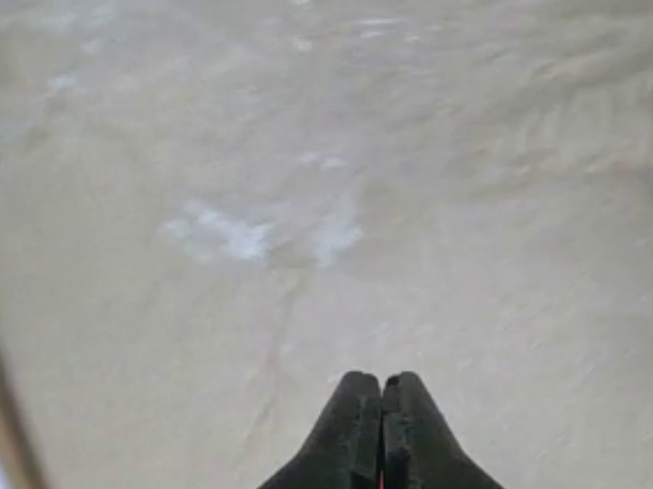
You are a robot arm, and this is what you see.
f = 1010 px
1. How far away does the point at (5,321) sit from the point where this was shot? I need it in cm. Just the number.
24.5
2. How far would I have to move to get from the point at (211,141) to the point at (448,386) in a straight line? I need it in cm. Just the number.
7.1
3. Checking: how far is the point at (448,386) from my camera right now? I need it in cm. Just the number.
21.1
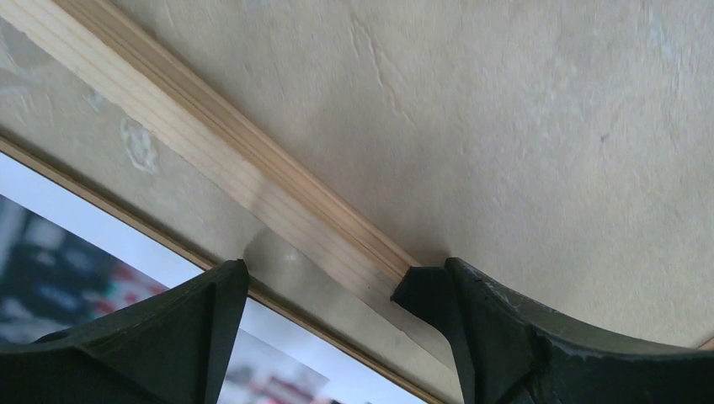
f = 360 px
4. How far away does the point at (452,20) sit from the point where this was shot? I need it in cm. Just the number.
12.1
5. How far would I have to move to get from the point at (75,365) to the point at (168,298) in a straight line? I need it in cm. Just the number.
3.8
6. Checking: how far is the point at (122,31) from my camera right now? I need it in cm. Just the number.
12.1
